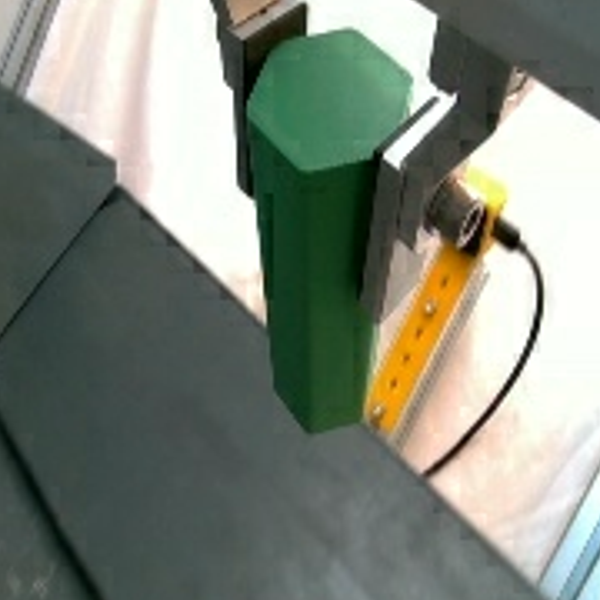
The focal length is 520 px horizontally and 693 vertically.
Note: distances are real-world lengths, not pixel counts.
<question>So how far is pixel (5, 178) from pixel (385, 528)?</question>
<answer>About 15.7 inches</answer>
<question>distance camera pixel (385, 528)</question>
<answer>About 13.7 inches</answer>
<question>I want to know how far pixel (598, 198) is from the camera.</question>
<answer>About 17.9 inches</answer>
